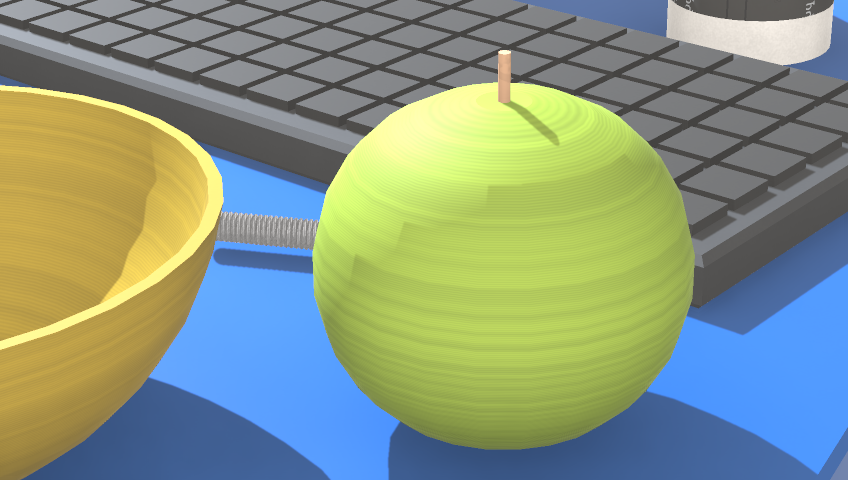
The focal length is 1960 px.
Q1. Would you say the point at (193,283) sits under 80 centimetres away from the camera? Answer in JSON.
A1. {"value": true}

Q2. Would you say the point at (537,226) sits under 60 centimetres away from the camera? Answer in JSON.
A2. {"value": true}

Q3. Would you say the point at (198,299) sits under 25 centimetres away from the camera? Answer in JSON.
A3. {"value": false}

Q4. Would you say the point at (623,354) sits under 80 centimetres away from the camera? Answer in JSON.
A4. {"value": true}

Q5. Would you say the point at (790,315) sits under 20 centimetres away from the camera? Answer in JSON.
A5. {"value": false}

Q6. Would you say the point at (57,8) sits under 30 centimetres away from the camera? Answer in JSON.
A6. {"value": false}

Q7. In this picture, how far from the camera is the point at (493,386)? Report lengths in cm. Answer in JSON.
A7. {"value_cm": 37.3}

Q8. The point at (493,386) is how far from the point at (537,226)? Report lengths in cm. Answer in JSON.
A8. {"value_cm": 3.2}

